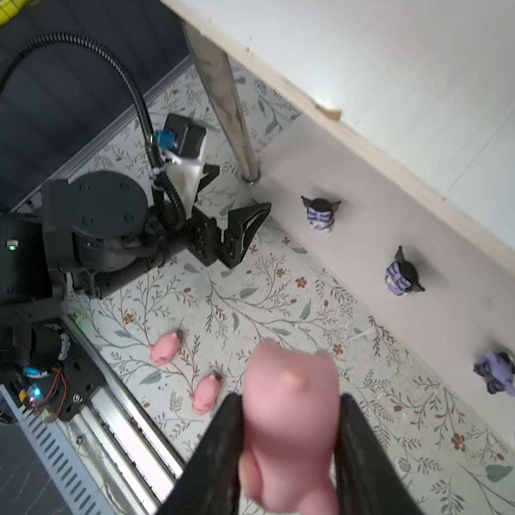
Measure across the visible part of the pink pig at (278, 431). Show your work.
Physical size ≈ 2.3 cm
Opposite edges: (244, 431), (336, 432)
Apparent size = √((336 - 244)² + (432 - 431)²) = 92 px
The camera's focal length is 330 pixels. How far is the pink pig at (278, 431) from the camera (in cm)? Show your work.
Depth = focal length · physical size / apparent size = 330 · 2.3 / 92 = 8.2 cm
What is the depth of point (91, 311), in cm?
51.7
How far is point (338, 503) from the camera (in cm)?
8.5
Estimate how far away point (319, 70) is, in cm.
19.7
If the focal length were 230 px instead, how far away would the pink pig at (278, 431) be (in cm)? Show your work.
Depth = focal length · physical size / apparent size = 230 · 2.3 / 92 = 5.8 cm
